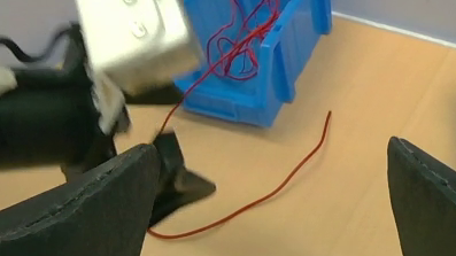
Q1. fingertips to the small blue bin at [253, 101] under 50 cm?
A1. Yes

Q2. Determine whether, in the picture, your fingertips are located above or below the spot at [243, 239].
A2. Above

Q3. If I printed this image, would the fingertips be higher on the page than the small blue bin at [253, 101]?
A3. No

